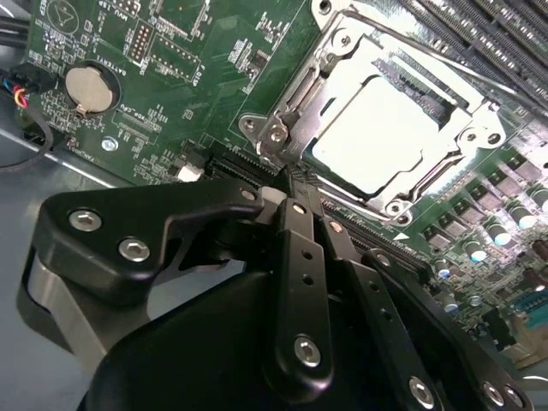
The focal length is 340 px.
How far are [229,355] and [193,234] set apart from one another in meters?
0.041

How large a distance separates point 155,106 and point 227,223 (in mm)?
78

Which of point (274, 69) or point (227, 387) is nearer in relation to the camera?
point (227, 387)

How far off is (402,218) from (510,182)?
2.01 inches

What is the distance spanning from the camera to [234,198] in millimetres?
105

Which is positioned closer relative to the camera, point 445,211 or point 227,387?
point 227,387

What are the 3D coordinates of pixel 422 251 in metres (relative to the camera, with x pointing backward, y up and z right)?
(-0.190, -0.027, 0.085)

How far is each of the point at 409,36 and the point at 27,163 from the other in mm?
163

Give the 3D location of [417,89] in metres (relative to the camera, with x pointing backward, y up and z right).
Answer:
(-0.139, 0.047, 0.060)

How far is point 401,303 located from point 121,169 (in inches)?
5.66

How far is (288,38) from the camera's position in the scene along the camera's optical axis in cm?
13.3

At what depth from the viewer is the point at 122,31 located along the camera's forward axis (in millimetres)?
135

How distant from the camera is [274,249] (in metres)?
0.096

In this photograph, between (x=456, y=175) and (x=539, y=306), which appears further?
(x=539, y=306)

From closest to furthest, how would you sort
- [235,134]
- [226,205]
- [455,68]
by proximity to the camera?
[226,205] → [455,68] → [235,134]

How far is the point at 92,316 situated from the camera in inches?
2.55

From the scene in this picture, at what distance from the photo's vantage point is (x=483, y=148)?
15.3 cm

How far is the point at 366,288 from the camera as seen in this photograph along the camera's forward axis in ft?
0.297

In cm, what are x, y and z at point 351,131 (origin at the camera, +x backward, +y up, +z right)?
(-14.4, 3.1, 3.4)

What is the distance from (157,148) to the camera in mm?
165

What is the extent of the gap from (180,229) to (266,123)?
0.251 feet

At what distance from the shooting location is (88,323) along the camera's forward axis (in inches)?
2.50

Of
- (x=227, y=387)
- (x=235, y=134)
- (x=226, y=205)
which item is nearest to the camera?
(x=227, y=387)
